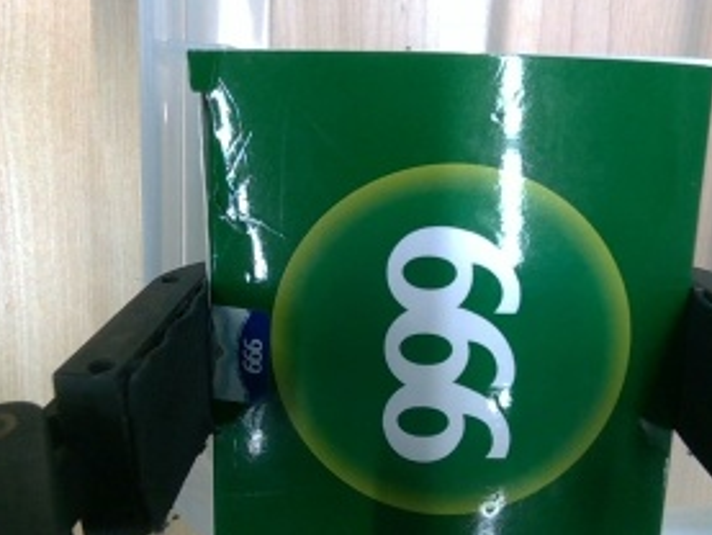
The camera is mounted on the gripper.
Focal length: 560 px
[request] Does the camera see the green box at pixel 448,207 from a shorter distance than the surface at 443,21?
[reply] Yes.
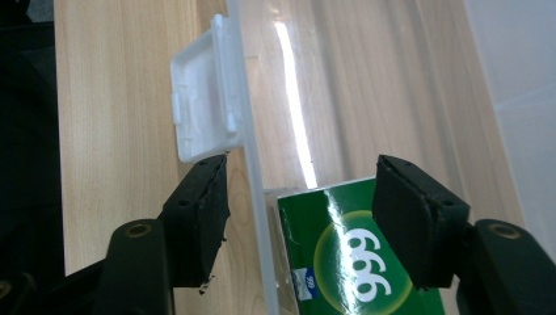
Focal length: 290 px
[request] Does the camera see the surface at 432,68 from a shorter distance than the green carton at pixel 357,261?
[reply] No.
